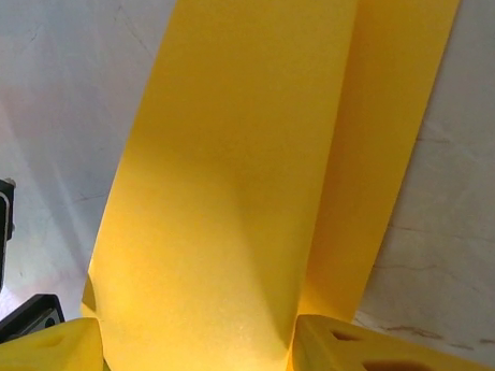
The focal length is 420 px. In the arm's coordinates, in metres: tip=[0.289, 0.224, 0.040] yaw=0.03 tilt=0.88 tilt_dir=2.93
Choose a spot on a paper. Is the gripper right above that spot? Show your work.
Paper: pixel (217, 209)
Going straight down, the gripper lands at: (207, 334)
Gap right in the picture: about -0.001 m
Gap up in the picture: about 0.028 m
Picture right, in the arm's axes = (cos(yaw), sin(yaw)) = (cos(0.03), sin(0.03)) = (1.000, 0.030)
Picture up, in the arm's axes = (-sin(yaw), cos(yaw)) = (-0.030, 1.000)
Move = gap right * picture right + gap up * picture up = -0.001 * (1.000, 0.030) + 0.028 * (-0.030, 1.000) = (-0.002, 0.028) m
New position = tip + move = (0.289, 0.224) + (-0.002, 0.028) = (0.287, 0.252) m
Distance to move = sqrt((-0.002)^2 + 0.028^2) = 0.028 m
Lined up (within 0.02 m)? 0.028 >= 0.02, so no
